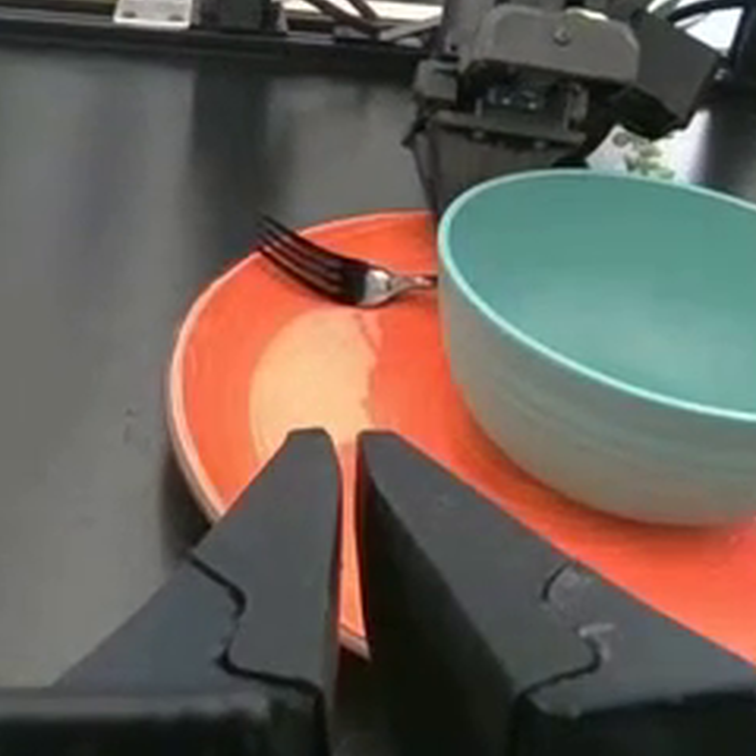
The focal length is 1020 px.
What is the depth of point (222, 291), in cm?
38.6
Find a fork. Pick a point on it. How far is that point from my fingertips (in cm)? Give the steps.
Where the fingertips would meet: pixel (351, 485), depth ≈ 11.0 cm
Fork: pixel (344, 275), depth ≈ 41.2 cm
Forward = object depth − fingertip depth = 41.2 − 11.0 = 30.2 cm
Right of the fingertips ≈ 2.5 cm
Down from the fingertips ≈ -3.2 cm
Total distance = √(forward² + right² + down²) = √(30.2² + 2.5² + (-3.2)²) = 30.5 cm
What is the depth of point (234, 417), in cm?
33.6
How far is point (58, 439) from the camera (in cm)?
34.8
